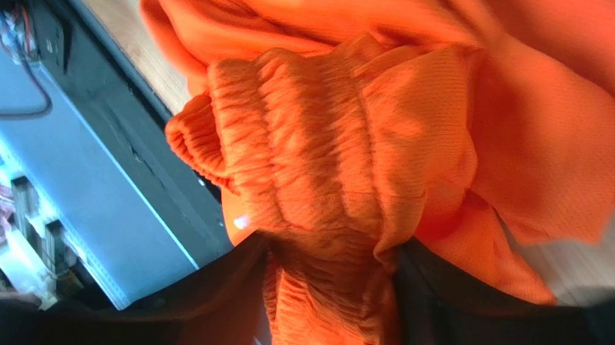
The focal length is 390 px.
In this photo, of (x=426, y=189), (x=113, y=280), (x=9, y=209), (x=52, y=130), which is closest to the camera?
(x=426, y=189)

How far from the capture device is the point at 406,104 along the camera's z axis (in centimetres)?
11.1

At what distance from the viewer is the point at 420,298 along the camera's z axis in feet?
0.274

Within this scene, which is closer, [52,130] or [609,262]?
[609,262]

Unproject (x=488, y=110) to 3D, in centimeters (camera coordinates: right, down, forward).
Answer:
(7.5, -2.6, 15.6)

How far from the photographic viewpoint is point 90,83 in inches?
16.78

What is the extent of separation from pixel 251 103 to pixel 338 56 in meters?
0.032

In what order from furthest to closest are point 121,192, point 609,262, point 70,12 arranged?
point 121,192 → point 70,12 → point 609,262

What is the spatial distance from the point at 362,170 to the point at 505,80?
0.264 feet

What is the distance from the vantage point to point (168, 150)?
385mm

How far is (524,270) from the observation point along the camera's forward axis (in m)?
0.174

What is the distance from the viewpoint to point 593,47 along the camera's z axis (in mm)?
136

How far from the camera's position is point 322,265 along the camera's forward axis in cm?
11.7

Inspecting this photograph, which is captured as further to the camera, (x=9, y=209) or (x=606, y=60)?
(x=9, y=209)

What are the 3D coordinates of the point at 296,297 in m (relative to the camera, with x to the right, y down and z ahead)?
(-0.003, 0.040, 0.121)

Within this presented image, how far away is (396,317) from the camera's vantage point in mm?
113

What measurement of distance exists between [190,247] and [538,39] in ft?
1.282

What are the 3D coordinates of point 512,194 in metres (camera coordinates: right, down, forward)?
(0.086, 0.009, 0.156)

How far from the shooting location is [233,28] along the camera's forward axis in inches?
7.62

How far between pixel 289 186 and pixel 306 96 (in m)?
0.027

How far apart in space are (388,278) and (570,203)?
87 millimetres

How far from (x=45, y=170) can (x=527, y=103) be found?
29.86 inches
